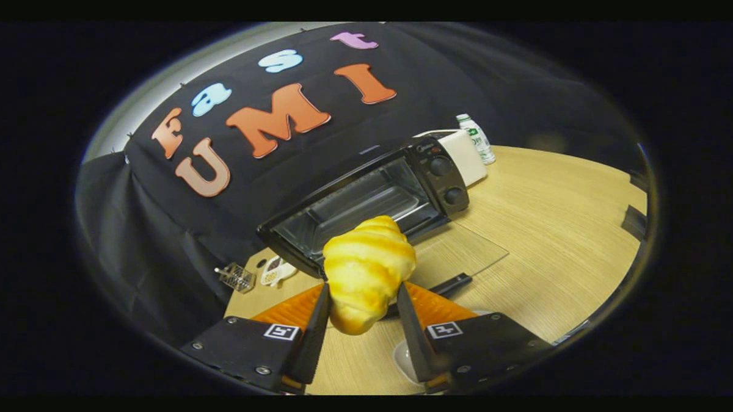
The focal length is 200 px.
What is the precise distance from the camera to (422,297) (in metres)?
0.111

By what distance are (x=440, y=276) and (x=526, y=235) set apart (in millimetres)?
162

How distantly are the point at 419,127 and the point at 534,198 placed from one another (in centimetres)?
64.7

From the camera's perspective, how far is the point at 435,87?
724 millimetres

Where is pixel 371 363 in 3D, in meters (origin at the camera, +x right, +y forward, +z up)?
(0.007, 0.180, -0.235)

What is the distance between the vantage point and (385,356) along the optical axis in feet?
0.609

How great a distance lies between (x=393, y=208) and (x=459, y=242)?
0.164m

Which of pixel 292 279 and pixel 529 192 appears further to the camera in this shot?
pixel 292 279

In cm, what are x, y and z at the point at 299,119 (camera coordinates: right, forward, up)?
(-26.9, 71.4, 40.7)

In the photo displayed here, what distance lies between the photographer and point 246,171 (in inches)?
29.77

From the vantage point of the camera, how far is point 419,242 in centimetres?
37.1

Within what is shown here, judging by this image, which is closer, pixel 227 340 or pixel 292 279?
pixel 227 340

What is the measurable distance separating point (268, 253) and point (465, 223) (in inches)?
30.98

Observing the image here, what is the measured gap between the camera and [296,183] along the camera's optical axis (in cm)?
82.2

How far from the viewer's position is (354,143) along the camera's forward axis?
79.3cm

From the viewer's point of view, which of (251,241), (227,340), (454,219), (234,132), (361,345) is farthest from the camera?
(251,241)

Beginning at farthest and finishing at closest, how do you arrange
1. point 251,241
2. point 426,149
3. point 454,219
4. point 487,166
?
point 251,241, point 487,166, point 454,219, point 426,149

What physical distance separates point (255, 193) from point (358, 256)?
0.837m

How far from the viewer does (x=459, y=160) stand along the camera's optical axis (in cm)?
42.2

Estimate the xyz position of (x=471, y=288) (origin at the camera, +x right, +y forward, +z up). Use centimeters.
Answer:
(14.4, 22.2, -12.6)

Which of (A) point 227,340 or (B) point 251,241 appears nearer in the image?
(A) point 227,340

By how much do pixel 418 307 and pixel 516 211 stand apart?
0.322m

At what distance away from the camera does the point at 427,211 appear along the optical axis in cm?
36.6
